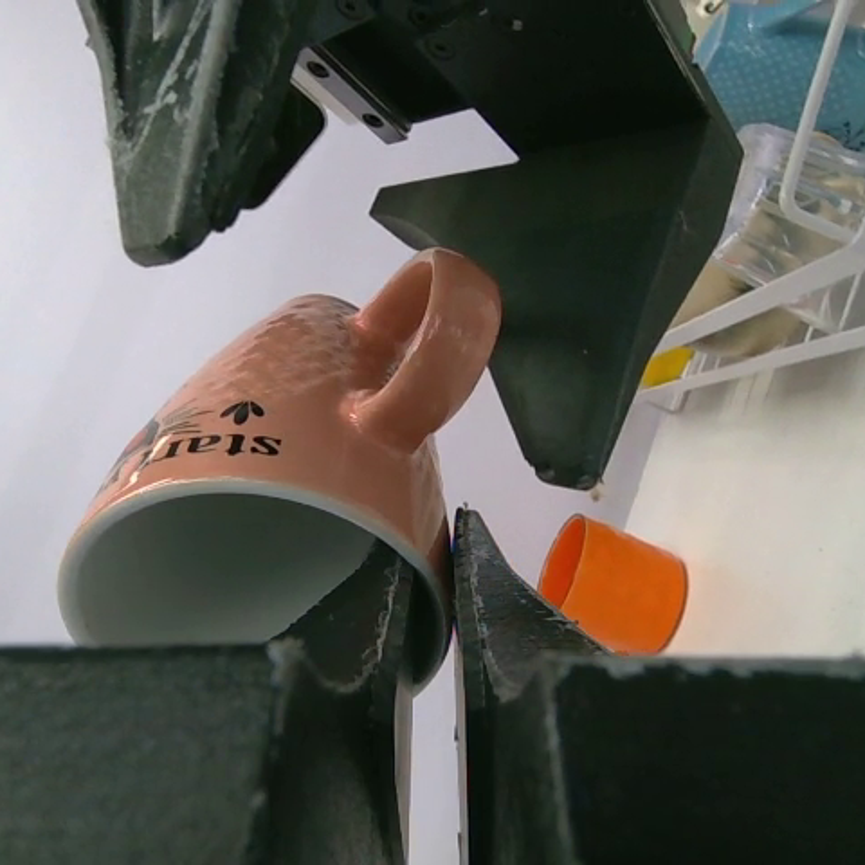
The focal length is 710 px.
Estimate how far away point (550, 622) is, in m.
0.088
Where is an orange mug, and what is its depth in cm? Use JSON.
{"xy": [611, 581], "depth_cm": 49.1}
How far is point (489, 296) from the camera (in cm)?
11.8
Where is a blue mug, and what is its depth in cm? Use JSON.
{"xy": [759, 53], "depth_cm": 38.0}
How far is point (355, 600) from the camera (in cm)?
9.5
